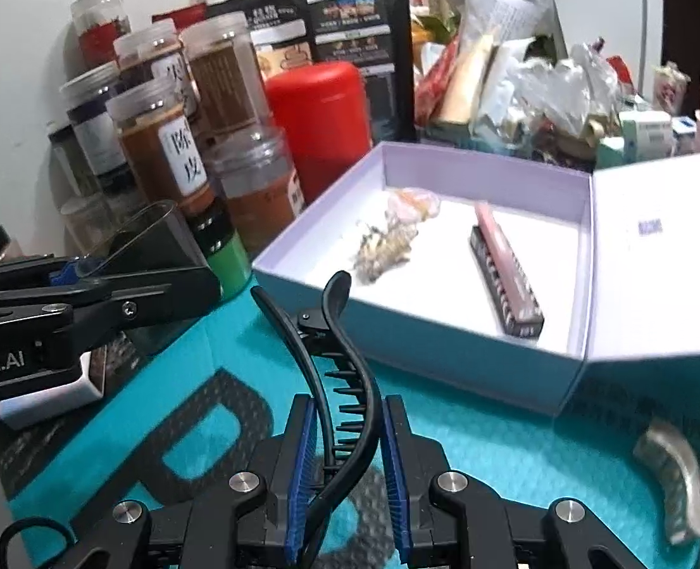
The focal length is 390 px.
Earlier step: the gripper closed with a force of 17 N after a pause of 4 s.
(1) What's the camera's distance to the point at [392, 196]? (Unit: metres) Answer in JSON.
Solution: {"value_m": 0.390}
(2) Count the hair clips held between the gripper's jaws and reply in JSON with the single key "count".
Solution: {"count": 1}
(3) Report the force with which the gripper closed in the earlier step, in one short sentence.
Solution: The gripper closed with a force of 17 N.
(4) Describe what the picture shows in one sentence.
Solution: A black gripper holds a black toothed hair clip above a teal surface, with an open lilac box holding a few small items, and jars and a red container behind it.
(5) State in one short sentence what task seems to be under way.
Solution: The gripper seems to be moving a black hair clip, perhaps to put it in the open box.
